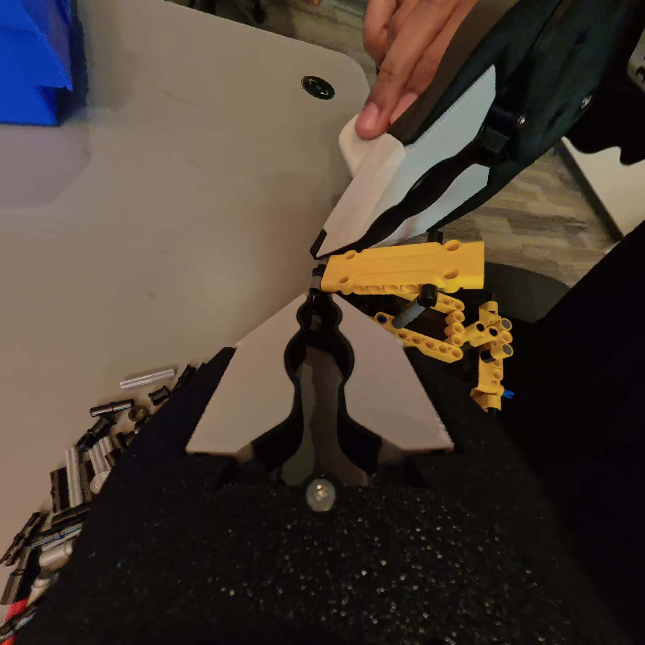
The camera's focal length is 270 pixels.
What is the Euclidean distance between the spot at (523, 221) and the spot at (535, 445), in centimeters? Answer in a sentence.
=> In the real scene, the spot at (523, 221) and the spot at (535, 445) are separated by 188 centimeters, point to point.
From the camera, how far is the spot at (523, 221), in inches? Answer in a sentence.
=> The z-distance from the camera to the spot at (523, 221) is 64 inches.
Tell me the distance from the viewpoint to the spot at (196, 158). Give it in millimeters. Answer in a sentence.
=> The depth of the spot at (196, 158) is 197 millimeters.
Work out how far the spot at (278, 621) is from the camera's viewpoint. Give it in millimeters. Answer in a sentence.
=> The z-distance from the camera to the spot at (278, 621) is 38 millimeters.
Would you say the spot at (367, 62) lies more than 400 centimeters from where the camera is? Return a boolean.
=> False
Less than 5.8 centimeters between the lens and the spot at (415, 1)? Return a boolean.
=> False
